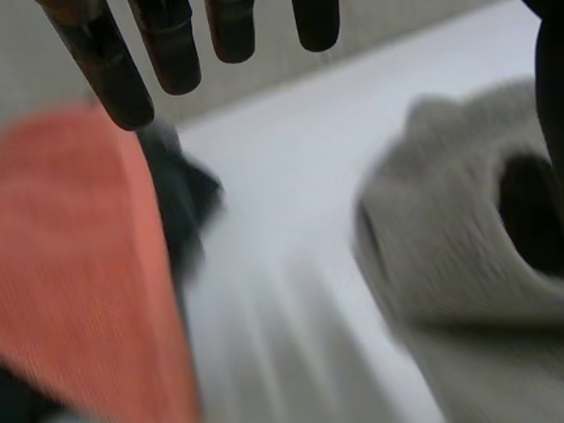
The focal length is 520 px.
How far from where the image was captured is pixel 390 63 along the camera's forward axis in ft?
2.27

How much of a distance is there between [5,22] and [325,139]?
436 mm

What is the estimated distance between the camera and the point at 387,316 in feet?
0.88

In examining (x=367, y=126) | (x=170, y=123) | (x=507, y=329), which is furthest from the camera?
(x=170, y=123)

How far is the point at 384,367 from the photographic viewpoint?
0.805 feet

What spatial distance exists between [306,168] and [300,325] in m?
0.22

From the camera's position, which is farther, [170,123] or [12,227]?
[170,123]

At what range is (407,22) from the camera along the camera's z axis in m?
0.78

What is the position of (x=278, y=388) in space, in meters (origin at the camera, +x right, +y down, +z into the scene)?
(-0.002, 0.090, 0.257)

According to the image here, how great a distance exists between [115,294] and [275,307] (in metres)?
0.10

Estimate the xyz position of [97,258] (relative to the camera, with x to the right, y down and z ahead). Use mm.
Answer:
(-97, 25, 282)

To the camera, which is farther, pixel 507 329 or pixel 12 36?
pixel 12 36

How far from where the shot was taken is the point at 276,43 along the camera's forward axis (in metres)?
0.76

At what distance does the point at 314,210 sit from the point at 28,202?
196 millimetres

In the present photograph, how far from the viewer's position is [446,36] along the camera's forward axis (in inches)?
28.56

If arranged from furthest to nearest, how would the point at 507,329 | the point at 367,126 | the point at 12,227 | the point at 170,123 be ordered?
the point at 170,123 → the point at 367,126 → the point at 12,227 → the point at 507,329

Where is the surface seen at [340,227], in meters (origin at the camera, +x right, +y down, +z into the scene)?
(0.043, 0.012, 0.370)

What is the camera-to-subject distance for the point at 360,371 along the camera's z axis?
248 mm

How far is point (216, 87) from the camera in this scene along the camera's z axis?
0.76m

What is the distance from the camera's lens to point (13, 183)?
35.4cm

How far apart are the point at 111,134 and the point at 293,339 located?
0.21 m

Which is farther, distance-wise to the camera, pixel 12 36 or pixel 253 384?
pixel 12 36

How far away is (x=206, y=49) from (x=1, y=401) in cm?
57.1
